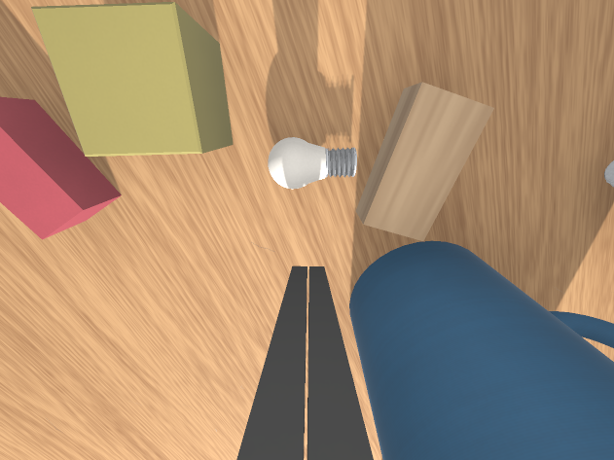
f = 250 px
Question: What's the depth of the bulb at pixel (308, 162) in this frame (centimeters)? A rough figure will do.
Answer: 9 centimeters

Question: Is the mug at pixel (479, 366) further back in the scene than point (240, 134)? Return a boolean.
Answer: false

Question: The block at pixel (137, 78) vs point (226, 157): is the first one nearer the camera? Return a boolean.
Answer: true

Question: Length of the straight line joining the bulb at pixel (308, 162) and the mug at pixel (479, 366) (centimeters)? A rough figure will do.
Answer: 8 centimeters

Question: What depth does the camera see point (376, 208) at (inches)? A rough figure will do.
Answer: 4 inches

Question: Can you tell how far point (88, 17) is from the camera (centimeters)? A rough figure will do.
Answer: 6 centimeters

